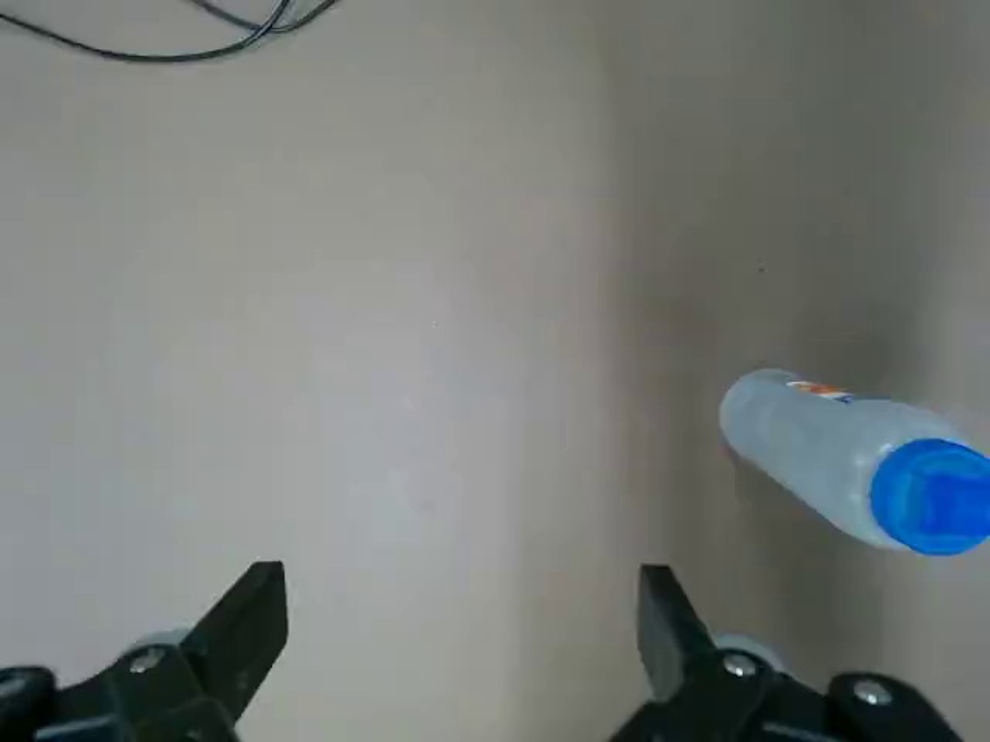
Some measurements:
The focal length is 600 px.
I need to know whether the blue cap at [930, 490] is less than 180 millimeters from the hand's fingertips. Yes or no? no
